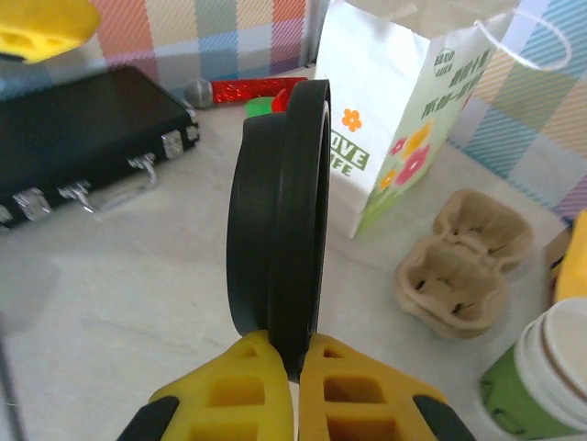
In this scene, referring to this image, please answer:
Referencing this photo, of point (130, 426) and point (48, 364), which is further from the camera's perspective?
point (48, 364)

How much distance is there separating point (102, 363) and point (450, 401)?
35.2cm

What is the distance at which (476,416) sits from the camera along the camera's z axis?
35.2 cm

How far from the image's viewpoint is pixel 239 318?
0.092 m

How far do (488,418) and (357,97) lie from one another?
343 mm

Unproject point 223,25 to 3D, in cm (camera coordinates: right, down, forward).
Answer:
(-12.8, -38.2, 69.6)

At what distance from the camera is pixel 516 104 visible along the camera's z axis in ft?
1.851

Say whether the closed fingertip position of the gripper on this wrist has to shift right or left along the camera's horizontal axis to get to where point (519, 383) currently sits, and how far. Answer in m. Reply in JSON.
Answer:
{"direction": "right", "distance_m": 0.185}

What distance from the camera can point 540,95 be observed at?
534mm

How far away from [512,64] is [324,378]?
64.4 cm

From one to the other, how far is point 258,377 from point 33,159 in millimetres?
494

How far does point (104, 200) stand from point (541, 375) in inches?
20.20

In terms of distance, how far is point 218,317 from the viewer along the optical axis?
1.306 feet

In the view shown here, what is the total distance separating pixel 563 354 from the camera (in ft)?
0.825

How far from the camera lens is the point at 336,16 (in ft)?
1.096

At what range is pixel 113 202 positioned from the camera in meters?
0.490

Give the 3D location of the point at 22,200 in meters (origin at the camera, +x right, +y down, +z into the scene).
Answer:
(-0.318, -0.025, 0.425)

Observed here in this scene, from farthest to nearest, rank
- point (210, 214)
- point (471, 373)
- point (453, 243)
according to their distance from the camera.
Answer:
1. point (210, 214)
2. point (453, 243)
3. point (471, 373)

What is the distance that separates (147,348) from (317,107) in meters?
0.359

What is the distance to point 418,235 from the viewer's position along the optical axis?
50.2cm

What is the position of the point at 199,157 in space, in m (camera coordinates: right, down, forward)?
(-0.142, -0.101, 0.569)

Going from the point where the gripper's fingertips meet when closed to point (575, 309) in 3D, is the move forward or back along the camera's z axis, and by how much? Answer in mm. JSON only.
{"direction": "forward", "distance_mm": 183}

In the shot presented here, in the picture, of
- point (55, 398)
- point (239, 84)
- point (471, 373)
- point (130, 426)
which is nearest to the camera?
point (130, 426)

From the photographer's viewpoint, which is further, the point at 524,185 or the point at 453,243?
the point at 524,185

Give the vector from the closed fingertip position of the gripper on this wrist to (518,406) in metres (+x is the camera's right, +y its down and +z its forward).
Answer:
(0.189, 0.118, 0.203)

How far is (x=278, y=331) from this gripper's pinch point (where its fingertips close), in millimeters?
19

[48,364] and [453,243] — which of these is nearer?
[48,364]
